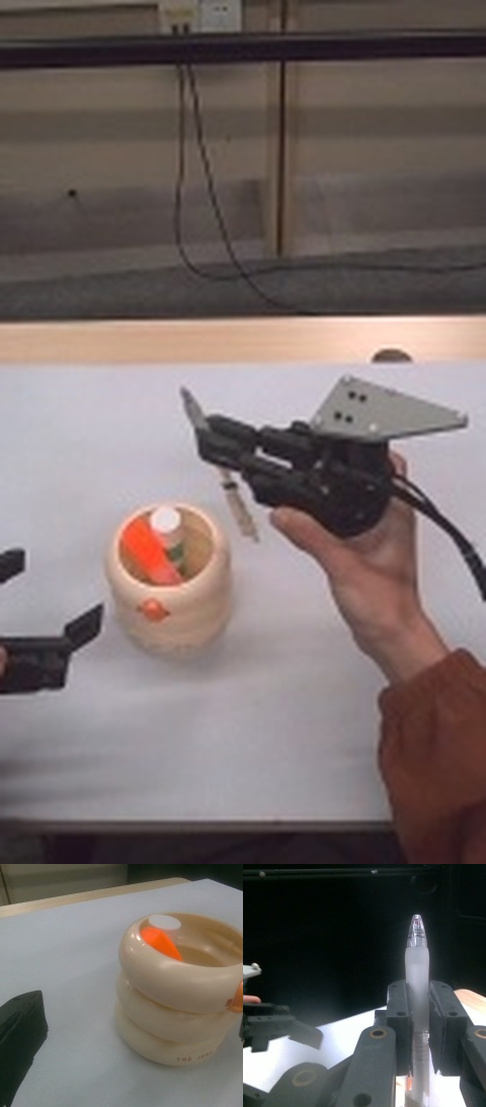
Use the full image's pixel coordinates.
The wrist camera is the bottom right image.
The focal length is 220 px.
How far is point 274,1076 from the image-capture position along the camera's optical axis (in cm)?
36.5

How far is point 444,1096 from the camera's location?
0.279 m

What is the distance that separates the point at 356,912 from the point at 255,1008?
994 mm

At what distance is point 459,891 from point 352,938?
2.334ft

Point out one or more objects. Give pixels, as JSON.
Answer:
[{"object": "pen", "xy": [416, 965]}]

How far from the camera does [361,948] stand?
123.8 centimetres

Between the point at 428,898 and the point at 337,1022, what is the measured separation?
1.099m

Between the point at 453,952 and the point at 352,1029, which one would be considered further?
the point at 453,952

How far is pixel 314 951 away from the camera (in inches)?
45.38

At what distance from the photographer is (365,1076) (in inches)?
2.01

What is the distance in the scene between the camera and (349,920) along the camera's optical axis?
3.839 ft

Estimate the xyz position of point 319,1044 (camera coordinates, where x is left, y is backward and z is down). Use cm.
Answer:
(5.3, -27.5, 7.1)

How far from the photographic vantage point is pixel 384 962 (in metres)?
1.315

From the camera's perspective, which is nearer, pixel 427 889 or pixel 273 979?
pixel 273 979

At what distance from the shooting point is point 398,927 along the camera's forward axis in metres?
1.273

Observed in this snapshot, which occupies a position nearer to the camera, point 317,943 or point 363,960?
point 317,943

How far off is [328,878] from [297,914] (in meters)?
0.230

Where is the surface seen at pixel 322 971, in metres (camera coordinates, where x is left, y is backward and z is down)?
(0.213, -1.194, -0.072)
